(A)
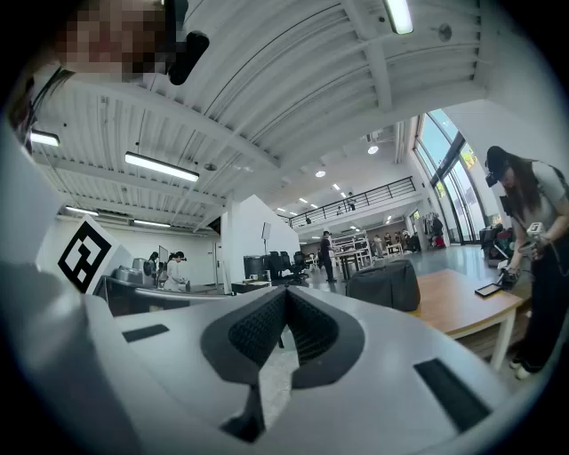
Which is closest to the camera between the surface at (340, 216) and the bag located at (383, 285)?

the bag located at (383, 285)

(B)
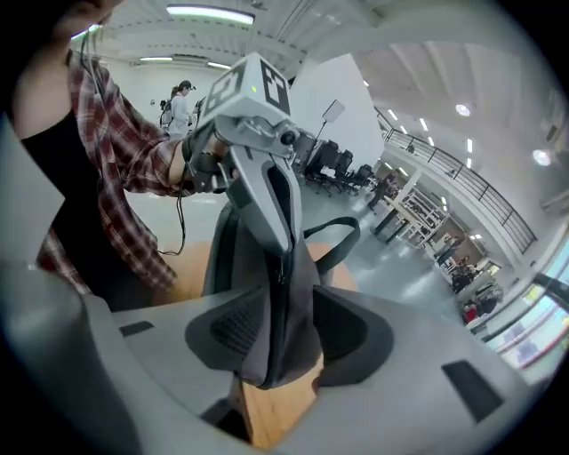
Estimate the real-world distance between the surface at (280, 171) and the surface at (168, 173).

around 0.2 m

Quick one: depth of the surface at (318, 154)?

around 3.0 m

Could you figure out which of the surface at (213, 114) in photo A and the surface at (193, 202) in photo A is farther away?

the surface at (193, 202) in photo A

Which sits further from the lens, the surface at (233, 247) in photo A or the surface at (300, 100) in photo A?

the surface at (233, 247) in photo A

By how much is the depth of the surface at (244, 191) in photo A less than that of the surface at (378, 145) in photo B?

0.9 m

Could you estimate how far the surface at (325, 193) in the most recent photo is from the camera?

around 3.3 m

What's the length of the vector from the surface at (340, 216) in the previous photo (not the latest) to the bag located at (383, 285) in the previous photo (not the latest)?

around 6.5 m

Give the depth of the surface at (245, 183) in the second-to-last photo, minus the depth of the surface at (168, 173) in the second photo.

2.8 m

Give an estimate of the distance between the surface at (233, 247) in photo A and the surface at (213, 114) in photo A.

around 2.7 m

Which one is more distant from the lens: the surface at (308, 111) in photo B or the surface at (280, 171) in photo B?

the surface at (308, 111) in photo B

